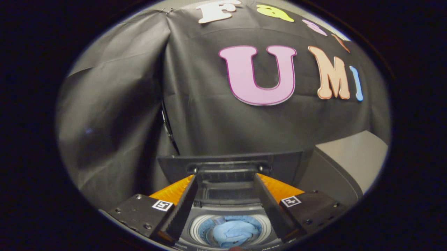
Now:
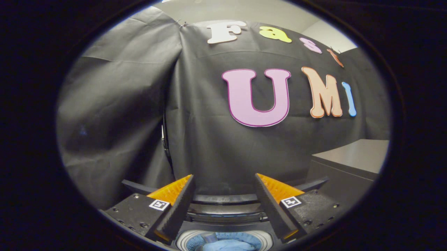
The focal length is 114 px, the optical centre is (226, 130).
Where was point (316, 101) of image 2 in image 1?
[324, 81]
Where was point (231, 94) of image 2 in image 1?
[230, 72]
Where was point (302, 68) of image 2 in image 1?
[309, 47]
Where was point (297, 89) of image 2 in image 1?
[304, 67]
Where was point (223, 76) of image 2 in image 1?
[220, 53]
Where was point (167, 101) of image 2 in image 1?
[163, 88]
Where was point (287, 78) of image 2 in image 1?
[292, 56]
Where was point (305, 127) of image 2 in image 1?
[312, 106]
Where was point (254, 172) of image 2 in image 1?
[259, 151]
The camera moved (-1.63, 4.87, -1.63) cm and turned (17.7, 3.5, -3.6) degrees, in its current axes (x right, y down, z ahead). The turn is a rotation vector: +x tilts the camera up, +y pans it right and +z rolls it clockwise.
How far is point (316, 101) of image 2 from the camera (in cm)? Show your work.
In image 1: (324, 81)
Lens distortion: too large to triangulate
Estimated depth ≈ 40.4 cm
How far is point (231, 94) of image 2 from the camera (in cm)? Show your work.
In image 1: (230, 72)
Lens distortion: too large to triangulate
Estimated depth ≈ 45.5 cm
